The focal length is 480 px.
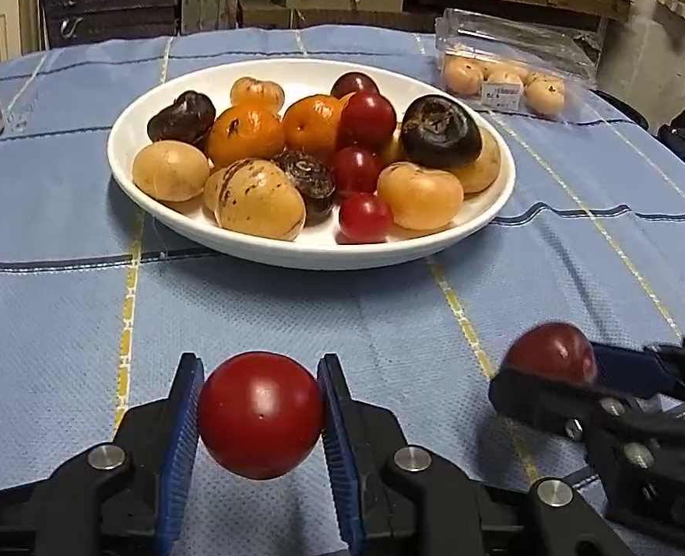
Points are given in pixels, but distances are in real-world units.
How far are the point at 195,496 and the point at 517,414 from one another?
0.116 metres

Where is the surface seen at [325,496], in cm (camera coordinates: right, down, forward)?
(-0.4, 8.0, 16.2)

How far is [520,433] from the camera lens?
0.190m

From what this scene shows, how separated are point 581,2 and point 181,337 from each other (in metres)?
1.634

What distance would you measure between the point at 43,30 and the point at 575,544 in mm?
1454

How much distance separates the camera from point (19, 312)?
0.195 metres

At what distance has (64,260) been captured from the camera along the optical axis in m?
0.226

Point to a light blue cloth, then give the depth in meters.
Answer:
(414, 323), 0.228 meters

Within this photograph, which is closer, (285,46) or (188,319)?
(188,319)

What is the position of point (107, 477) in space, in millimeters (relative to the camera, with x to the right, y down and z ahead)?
(-39, 36, 71)

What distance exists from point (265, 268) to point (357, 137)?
92mm

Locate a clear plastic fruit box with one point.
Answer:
(515,59)

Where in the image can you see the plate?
(488, 203)

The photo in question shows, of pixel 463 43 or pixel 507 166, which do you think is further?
pixel 463 43

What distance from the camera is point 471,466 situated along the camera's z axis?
0.580 ft

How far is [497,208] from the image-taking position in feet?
0.792

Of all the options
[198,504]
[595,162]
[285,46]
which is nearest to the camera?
[198,504]

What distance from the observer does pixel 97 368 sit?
0.601ft

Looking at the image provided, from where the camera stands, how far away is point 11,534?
5.8 cm

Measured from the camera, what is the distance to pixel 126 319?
0.672 ft

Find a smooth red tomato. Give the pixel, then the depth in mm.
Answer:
(261, 414), 102 mm
